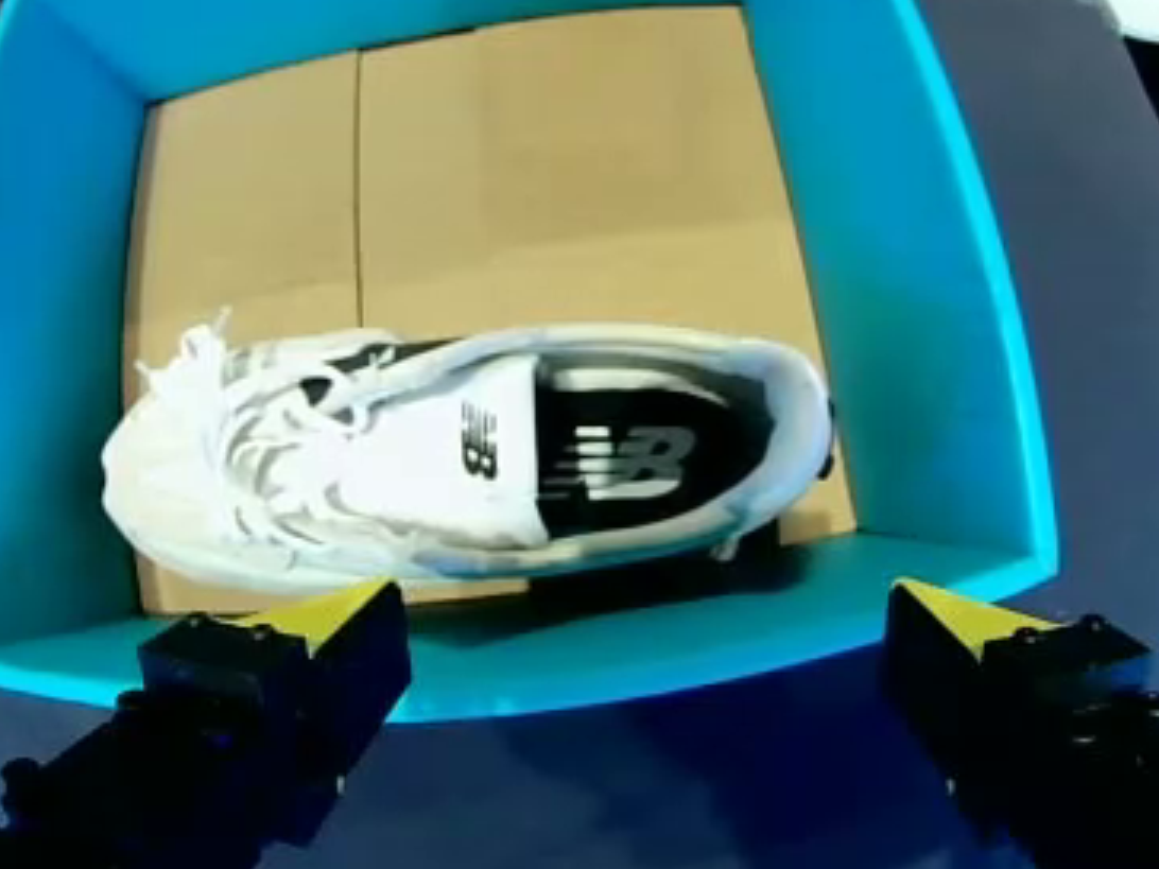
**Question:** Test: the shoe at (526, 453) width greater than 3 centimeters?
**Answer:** Yes.

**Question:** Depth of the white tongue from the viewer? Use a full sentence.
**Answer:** In camera coordinates, the white tongue has a depth of 18.1 centimeters.

